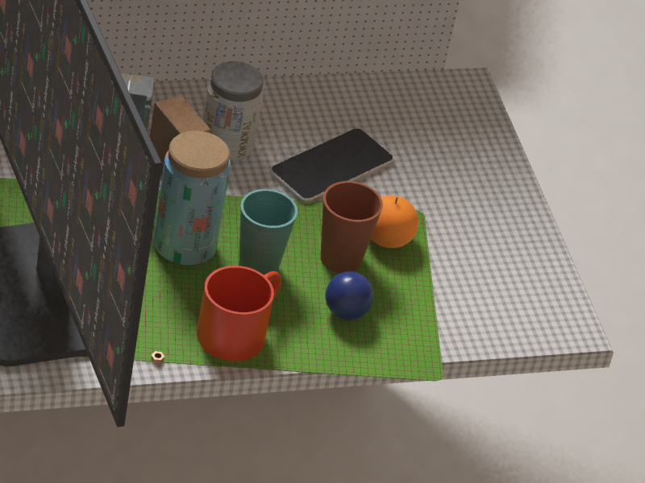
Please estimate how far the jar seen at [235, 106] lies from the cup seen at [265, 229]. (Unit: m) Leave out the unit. 0.22
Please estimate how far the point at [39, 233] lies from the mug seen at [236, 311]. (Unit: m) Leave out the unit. 0.24
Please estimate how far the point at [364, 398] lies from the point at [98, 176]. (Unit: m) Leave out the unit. 1.43
